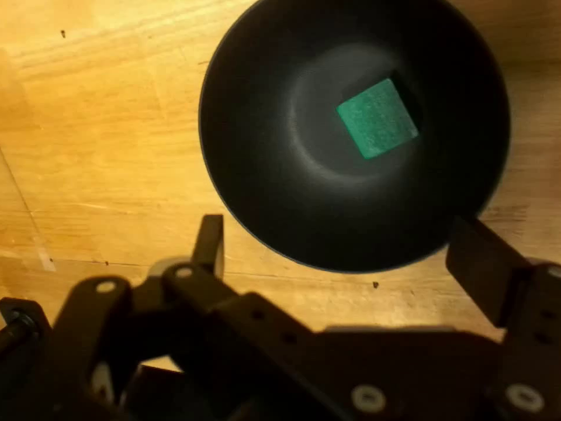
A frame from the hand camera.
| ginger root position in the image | can't see any ginger root |
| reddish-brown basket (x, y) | no reddish-brown basket in this image |
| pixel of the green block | (378, 119) |
